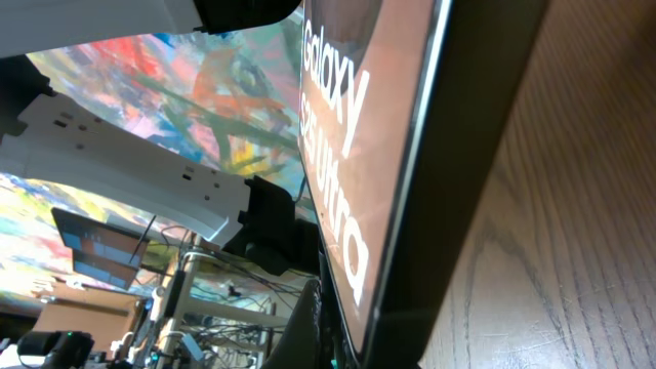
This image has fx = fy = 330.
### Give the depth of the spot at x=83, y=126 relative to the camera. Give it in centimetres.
27.4 cm

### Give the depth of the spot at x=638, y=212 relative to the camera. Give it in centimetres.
20.1 cm

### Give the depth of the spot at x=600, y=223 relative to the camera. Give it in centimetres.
21.5 cm

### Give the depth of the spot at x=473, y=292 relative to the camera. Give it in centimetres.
27.5 cm

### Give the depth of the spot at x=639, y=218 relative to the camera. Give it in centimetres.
19.9 cm

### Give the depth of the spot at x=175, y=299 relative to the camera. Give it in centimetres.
134.7 cm

